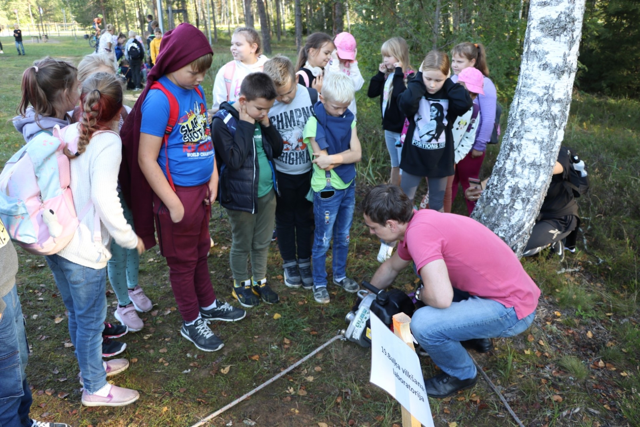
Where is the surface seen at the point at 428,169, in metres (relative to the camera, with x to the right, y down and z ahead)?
(0.97, -0.40, 3.92)

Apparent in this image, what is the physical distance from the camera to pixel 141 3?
39.4 meters

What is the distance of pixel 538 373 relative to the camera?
2895 mm

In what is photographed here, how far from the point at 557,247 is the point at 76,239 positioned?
12.9ft

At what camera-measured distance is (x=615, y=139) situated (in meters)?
6.84

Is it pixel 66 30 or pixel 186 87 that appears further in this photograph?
pixel 66 30

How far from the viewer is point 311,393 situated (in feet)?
8.92

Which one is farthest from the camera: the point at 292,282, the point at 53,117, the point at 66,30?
the point at 66,30

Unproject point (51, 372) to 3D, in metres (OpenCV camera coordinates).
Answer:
(-1.72, 1.02, 2.81)

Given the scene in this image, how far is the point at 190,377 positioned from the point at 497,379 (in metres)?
1.99

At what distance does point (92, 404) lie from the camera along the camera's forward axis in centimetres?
251

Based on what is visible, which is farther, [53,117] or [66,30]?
[66,30]

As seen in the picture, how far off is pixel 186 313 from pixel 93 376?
67cm

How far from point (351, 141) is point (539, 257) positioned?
2155mm

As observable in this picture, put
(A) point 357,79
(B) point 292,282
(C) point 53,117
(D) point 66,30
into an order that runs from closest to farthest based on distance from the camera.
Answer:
(C) point 53,117, (B) point 292,282, (A) point 357,79, (D) point 66,30

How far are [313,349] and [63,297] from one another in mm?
1606

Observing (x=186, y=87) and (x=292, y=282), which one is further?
(x=292, y=282)

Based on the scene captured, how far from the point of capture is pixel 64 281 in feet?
7.68

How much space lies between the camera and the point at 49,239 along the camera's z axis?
79.6 inches

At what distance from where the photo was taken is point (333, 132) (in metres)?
3.19

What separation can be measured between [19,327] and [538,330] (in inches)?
129

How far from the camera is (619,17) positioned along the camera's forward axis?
31.9 ft

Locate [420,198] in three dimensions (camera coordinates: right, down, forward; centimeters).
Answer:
(124, -18, 540)
